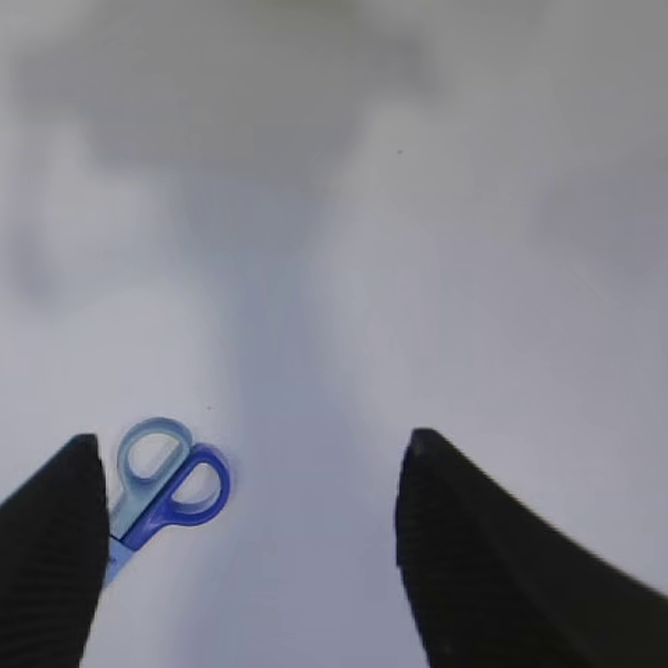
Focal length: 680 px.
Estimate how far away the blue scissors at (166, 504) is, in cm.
30.0
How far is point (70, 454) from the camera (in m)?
0.108
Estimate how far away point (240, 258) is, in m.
0.295
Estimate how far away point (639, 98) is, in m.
0.305
